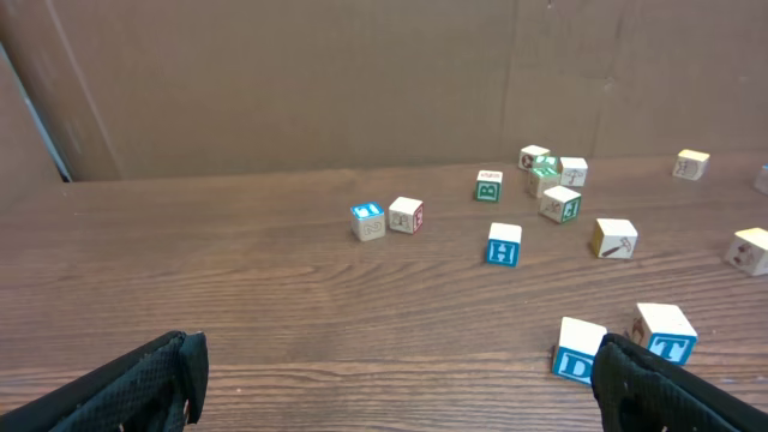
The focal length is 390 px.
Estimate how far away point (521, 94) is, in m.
0.57
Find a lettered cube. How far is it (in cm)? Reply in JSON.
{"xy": [663, 334], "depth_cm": 26.8}
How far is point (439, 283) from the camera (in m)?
0.37
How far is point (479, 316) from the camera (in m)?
0.33
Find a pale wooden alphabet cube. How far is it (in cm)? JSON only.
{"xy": [406, 209], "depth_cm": 44.0}
